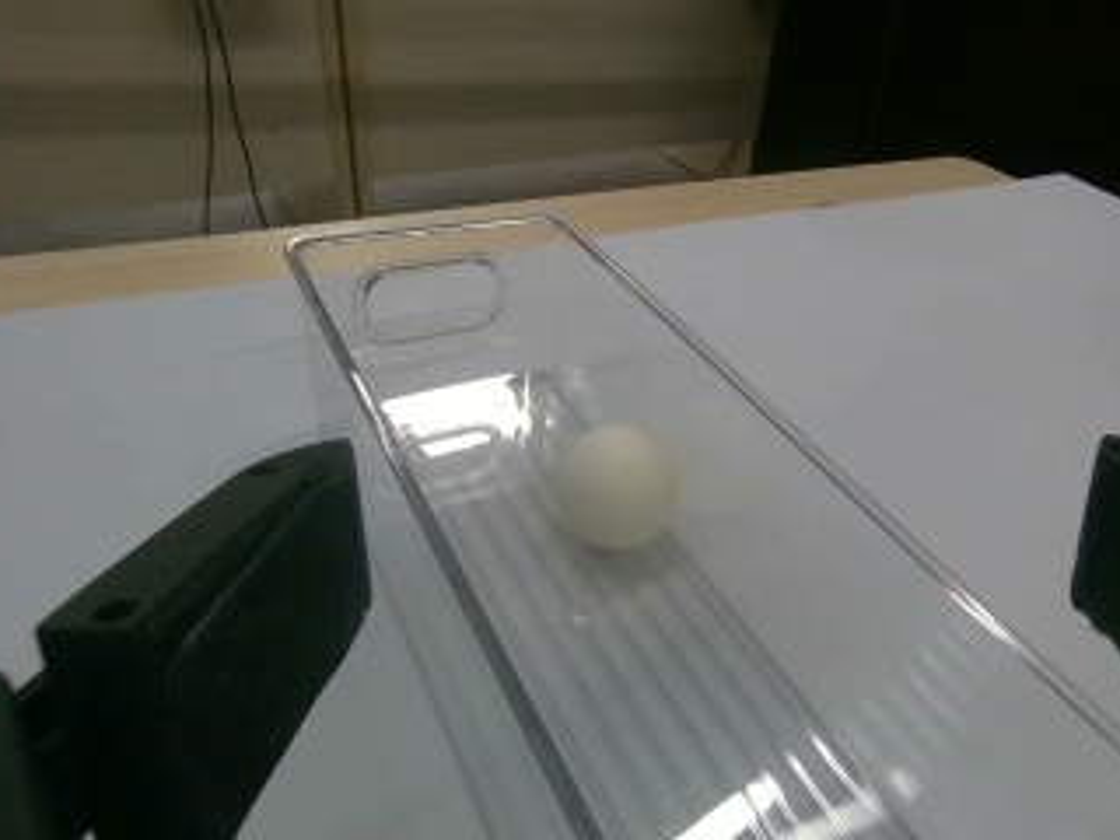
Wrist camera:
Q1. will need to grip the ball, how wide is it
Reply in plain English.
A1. About 3.7 cm across.

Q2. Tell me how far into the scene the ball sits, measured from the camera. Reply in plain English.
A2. It's roughly 23.2 cm from the lens.

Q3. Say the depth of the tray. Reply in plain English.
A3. Roughly 18.1 cm from the viewpoint.

